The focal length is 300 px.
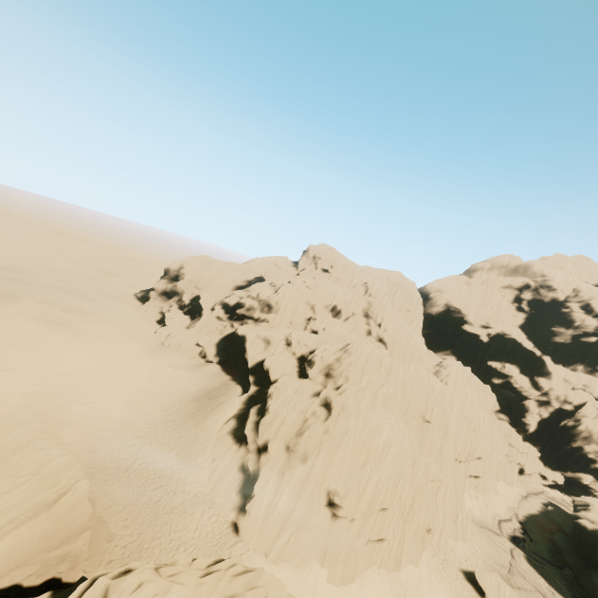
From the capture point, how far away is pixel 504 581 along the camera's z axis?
29.9 metres

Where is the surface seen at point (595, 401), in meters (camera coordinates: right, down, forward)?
(50.02, 17.32, 51.42)

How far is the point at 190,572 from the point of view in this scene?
985 centimetres

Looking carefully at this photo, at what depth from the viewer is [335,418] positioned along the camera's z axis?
28069 mm

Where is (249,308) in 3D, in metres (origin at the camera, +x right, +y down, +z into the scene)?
(-8.78, 1.75, 53.89)

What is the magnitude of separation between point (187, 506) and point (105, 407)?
13085 mm

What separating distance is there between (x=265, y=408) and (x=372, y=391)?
38.7ft

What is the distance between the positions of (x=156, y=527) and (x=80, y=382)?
54.9 ft

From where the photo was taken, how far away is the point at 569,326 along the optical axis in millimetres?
56598

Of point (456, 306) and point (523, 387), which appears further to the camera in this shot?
point (456, 306)

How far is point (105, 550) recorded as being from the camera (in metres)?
18.5

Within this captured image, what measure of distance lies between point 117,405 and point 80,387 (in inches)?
150

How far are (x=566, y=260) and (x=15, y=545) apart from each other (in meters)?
106

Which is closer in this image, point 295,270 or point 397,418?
point 397,418

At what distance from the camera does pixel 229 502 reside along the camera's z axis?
23933mm

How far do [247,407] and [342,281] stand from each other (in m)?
33.7

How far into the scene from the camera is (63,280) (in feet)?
237

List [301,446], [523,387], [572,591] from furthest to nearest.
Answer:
[523,387] → [572,591] → [301,446]

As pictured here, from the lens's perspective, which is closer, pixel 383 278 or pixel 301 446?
pixel 301 446

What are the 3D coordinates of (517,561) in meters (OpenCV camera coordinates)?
(23.79, 28.58, 33.10)

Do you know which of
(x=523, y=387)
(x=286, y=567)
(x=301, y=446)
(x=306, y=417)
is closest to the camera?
(x=286, y=567)

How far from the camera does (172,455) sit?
27168mm

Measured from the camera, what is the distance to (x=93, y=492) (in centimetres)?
2150
